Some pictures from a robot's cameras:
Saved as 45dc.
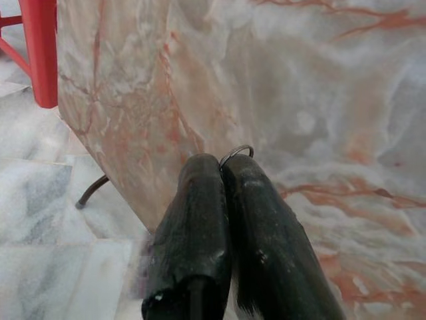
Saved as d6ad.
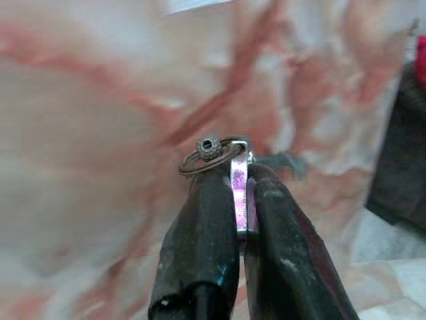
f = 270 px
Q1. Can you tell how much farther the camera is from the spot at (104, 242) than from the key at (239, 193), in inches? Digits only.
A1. 2.5

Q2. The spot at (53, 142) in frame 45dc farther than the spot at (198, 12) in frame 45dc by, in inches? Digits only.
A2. 24.3

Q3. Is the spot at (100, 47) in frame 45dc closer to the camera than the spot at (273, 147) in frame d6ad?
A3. nope

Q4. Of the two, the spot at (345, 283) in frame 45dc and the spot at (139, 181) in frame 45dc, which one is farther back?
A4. spot at (139, 181) in frame 45dc

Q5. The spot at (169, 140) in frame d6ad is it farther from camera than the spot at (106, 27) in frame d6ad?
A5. yep

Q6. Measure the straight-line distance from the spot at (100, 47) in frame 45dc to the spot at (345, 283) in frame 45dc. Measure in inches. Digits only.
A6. 20.6

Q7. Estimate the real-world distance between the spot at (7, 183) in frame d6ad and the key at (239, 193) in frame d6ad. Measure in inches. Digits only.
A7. 3.6

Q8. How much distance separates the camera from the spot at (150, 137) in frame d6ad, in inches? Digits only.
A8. 5.1

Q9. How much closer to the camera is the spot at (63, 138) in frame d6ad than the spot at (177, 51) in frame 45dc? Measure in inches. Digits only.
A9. 9.8

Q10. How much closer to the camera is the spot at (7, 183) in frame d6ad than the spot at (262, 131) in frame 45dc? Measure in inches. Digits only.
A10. 8.5

